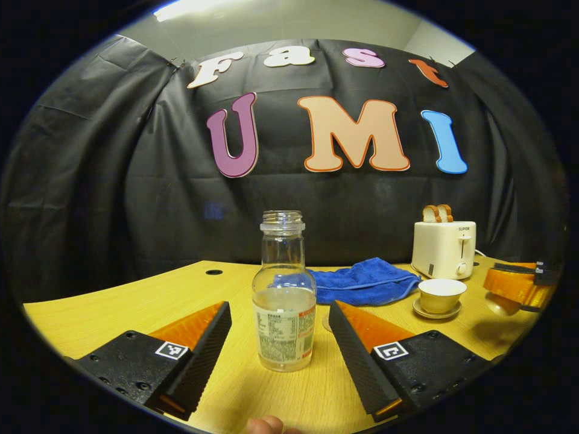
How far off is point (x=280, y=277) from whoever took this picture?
150 millimeters
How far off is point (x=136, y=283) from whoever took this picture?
376 millimeters
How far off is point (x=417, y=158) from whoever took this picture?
538 millimeters
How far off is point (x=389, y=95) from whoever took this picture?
528 millimeters
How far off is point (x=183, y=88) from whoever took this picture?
651 millimeters
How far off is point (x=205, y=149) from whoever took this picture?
645 millimeters
